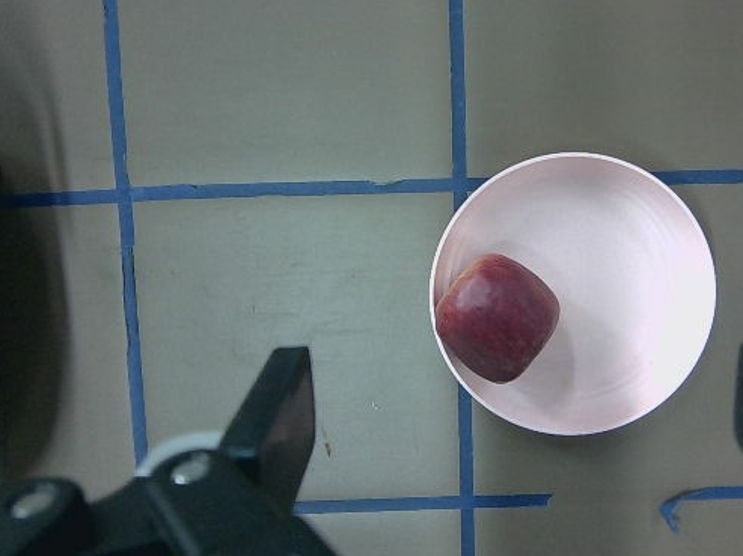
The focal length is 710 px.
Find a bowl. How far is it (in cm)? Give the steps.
Pixel: (612, 240)
Endpoints: (572, 152), (572, 434)
Span in the image = 434 - 152 = 282 px
True span: about 19.6 cm
Depth = focal length * true span / span in the image = 710 * 19.6 / 282 = 49.3 cm
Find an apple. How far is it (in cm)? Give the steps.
Pixel: (498, 315)
Endpoints: (462, 360), (531, 273)
Span in the image = sqrt((531 - 462)^2 + (360 - 273)^2) = 111 px
True span: about 7.1 cm
Depth = focal length * true span / span in the image = 710 * 7.1 / 111 = 45.4 cm
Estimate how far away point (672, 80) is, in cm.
50.0
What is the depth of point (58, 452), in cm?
51.7
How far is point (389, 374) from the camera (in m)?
0.516
